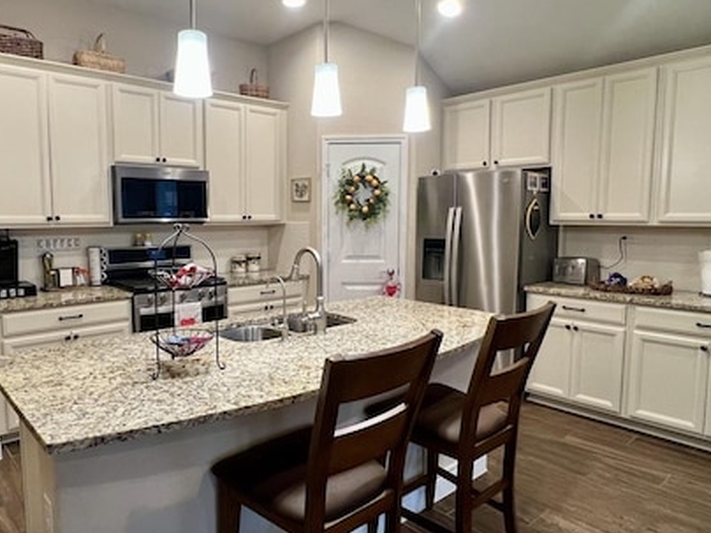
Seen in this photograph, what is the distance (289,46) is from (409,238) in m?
1.98

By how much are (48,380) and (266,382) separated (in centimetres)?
68

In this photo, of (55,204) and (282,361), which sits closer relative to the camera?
(282,361)

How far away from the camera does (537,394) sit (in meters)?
4.07

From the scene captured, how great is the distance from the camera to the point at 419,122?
8.09 ft

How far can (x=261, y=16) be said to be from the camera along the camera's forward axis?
3.96 metres

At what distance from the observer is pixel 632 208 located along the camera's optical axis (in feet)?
12.4

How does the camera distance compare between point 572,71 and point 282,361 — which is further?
point 572,71

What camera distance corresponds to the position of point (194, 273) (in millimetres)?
1664

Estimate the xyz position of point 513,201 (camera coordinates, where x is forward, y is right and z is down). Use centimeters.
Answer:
(389, 113, -48)

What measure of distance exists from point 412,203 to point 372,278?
729 mm

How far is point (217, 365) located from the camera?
5.69ft

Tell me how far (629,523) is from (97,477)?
2.41 metres

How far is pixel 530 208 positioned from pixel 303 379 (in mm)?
2831

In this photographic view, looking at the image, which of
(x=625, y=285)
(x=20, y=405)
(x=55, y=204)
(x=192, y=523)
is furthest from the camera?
(x=625, y=285)

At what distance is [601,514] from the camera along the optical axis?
8.62 feet

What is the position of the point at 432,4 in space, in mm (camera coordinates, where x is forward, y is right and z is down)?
(3874, 552, -1964)

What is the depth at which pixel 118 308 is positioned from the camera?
10.5 feet

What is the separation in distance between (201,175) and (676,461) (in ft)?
12.0

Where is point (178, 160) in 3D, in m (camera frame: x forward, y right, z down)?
(3.78, -1.38, -0.82)

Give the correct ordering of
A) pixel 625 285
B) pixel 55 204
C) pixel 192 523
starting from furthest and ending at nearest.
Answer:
pixel 625 285
pixel 55 204
pixel 192 523

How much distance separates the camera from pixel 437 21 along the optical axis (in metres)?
4.10

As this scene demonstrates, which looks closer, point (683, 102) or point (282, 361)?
point (282, 361)
